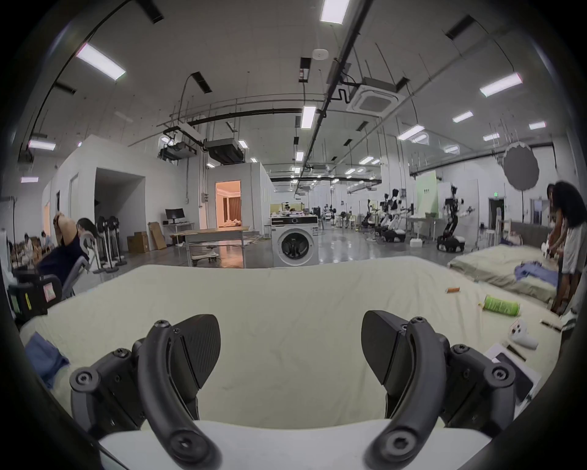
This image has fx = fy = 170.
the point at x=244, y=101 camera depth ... 4.83 metres
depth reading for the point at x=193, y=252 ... 4.30 metres
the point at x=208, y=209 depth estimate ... 6.76 metres
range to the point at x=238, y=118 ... 6.24 metres
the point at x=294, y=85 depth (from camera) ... 4.34 metres
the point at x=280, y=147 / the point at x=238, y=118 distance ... 3.09 metres
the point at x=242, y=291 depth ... 0.69 metres
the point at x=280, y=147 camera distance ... 8.84 metres
